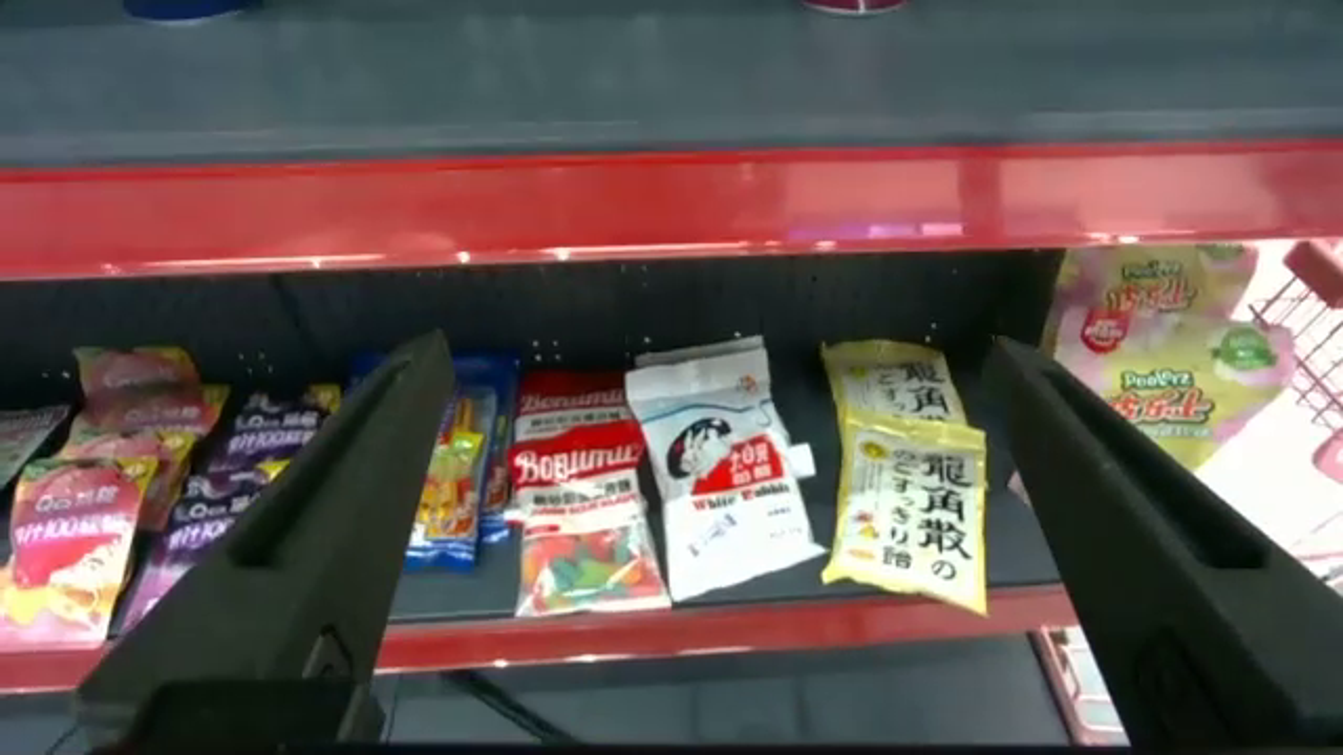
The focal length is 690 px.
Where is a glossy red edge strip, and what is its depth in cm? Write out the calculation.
Location: (641, 206)
Edges: (670, 154), (672, 256)
Size in pixels = sqrt((672 - 670)^2 + (256 - 154)^2) = 102 px
True size ≈ 3.9 cm
Depth = focal length * true size / size in pixels = 690 * 3.9 / 102 = 26.4 cm
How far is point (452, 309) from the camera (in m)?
0.698
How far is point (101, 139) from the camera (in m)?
0.257
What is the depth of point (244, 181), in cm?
25.7
